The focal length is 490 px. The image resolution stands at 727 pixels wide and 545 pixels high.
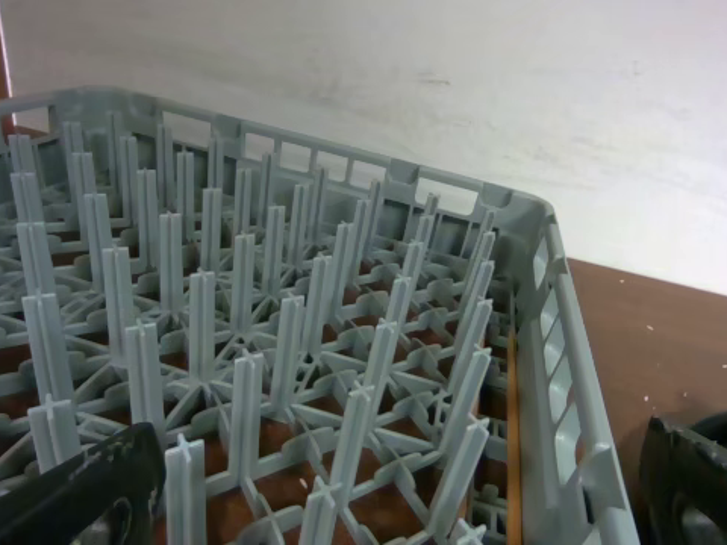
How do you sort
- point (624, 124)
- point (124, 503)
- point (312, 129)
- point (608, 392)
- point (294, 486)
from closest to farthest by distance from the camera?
point (124, 503), point (294, 486), point (608, 392), point (624, 124), point (312, 129)

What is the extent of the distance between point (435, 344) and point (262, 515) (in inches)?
7.02

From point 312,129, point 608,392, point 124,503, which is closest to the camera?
point 124,503

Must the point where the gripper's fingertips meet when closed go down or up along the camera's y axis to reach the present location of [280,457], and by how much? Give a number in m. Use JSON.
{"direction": "down", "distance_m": 0.068}

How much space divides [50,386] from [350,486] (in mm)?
163

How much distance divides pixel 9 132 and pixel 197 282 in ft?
1.10

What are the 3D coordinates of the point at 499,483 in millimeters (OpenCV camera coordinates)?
(79, 122, 278)

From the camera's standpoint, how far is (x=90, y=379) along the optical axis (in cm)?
30.0

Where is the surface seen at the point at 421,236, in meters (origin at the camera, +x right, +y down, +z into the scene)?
(0.057, -0.034, 0.472)

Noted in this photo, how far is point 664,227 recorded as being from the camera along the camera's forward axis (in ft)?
1.88

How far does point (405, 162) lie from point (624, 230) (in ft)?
0.98

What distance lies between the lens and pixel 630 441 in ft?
1.13

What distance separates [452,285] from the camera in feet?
1.52

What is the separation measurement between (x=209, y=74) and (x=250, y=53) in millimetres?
59

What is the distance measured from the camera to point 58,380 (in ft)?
0.88

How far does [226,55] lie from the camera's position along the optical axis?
584 mm

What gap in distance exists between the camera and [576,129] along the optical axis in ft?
1.78

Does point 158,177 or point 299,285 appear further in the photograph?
point 158,177

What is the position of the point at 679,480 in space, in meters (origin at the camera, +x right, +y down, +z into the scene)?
(0.053, 0.035, 0.078)

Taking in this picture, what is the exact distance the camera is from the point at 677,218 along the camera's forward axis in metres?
0.56

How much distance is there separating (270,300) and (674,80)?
480 mm

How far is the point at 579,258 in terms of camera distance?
0.61 metres

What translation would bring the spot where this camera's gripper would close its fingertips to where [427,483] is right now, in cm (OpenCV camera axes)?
(3.0, 8.7, 18.4)

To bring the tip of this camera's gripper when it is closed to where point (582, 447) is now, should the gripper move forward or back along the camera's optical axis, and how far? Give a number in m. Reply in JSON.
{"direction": "forward", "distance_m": 0.137}

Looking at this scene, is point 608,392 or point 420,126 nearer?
point 608,392

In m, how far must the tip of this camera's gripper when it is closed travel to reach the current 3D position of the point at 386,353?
0.18

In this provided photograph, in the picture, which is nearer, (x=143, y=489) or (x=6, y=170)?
(x=143, y=489)
